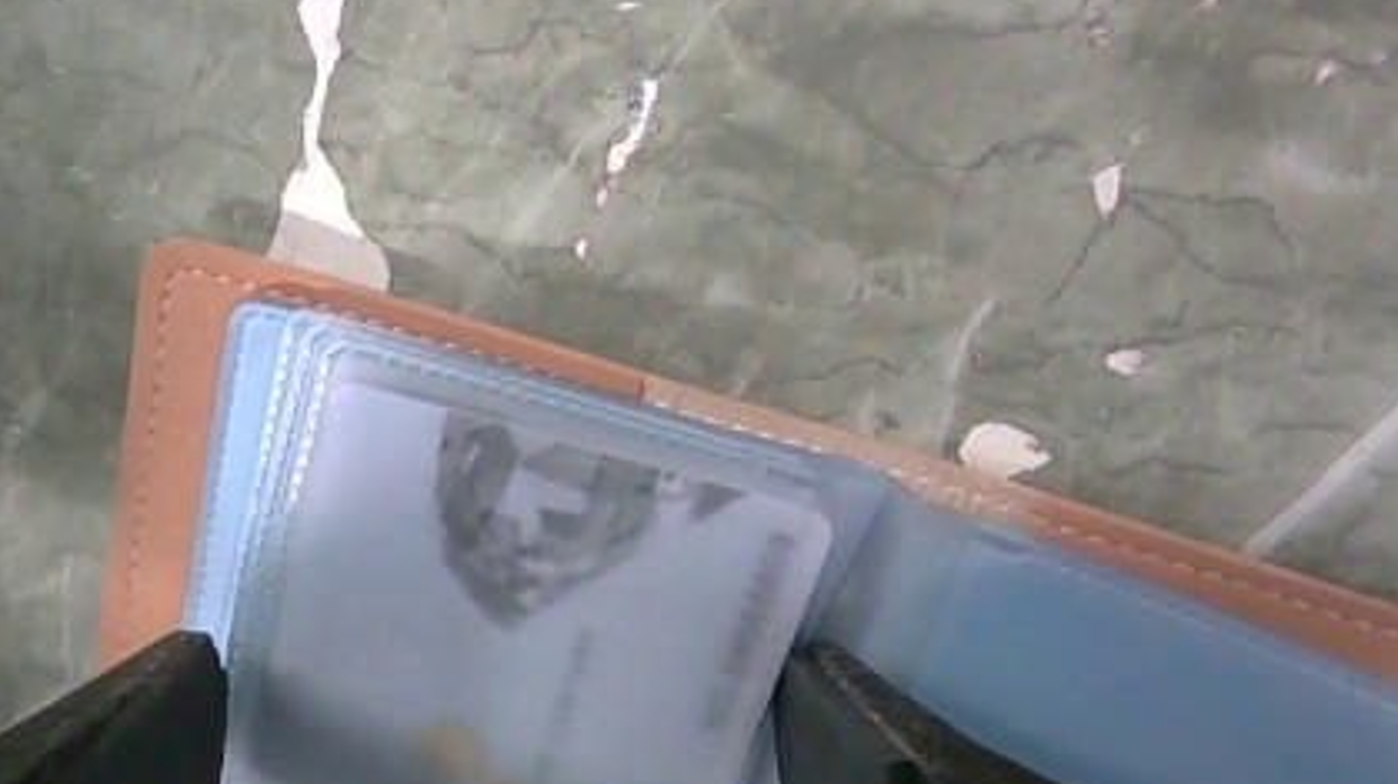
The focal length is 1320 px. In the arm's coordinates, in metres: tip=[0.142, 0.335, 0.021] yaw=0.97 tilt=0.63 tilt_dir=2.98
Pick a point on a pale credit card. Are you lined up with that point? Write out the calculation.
Pale credit card: at (515, 645)
Where the gripper would land if it went straight down: (525, 652)
Gap right in the picture ~ 0.002 m
Gap up in the picture ~ 0.005 m
Picture right, in the arm's axes = (cos(yaw), sin(yaw)) = (cos(0.97), sin(0.97)) = (0.565, 0.825)
Picture up, in the arm's axes = (-sin(yaw), cos(yaw)) = (-0.825, 0.565)
Move = gap right * picture right + gap up * picture up = 0.002 * (0.565, 0.825) + 0.005 * (-0.825, 0.565) = (-0.003, 0.004) m
New position = tip + move = (0.142, 0.335) + (-0.003, 0.004) = (0.139, 0.339) m
Length of the move = sqrt((-0.003)**2 + 0.004**2) = 0.005 m
Lined up (within 0.02 m)? 0.005 < 0.02, so yes
